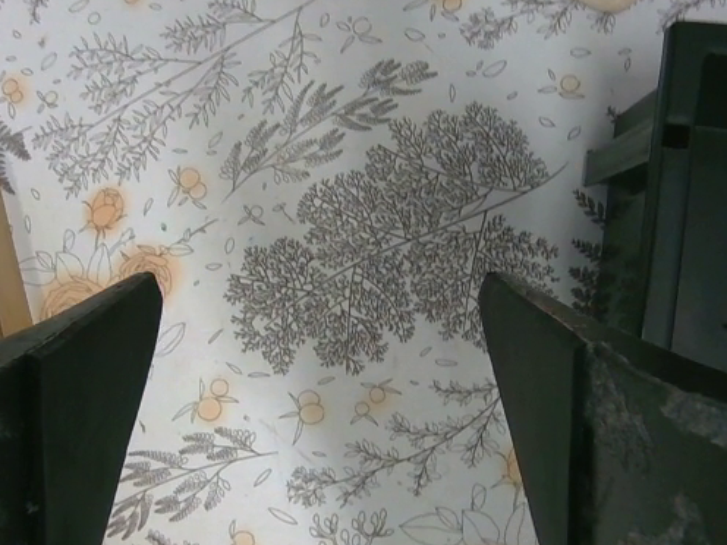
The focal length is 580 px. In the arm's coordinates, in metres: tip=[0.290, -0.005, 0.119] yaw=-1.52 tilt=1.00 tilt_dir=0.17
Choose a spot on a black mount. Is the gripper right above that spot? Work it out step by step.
Black mount: pixel (711, 210)
Where the gripper would land: (366, 288)
Gap right in the picture: about 0.143 m
Gap up in the picture: about 0.030 m
Picture right, in the arm's axes = (cos(yaw), sin(yaw)) = (cos(-1.52), sin(-1.52)) = (0.051, -0.999)
Picture up, in the arm's axes = (-sin(yaw), cos(yaw)) = (0.999, 0.051)
Move = gap right * picture right + gap up * picture up = 0.143 * (0.051, -0.999) + 0.030 * (0.999, 0.051) = (0.037, -0.141) m
New position = tip + move = (0.290, -0.005) + (0.037, -0.141) = (0.327, -0.146) m
Length of the move = sqrt(0.037^2 + (-0.141)^2) = 0.146 m
Lined up (within 0.02 m)? 0.146 >= 0.02, so no
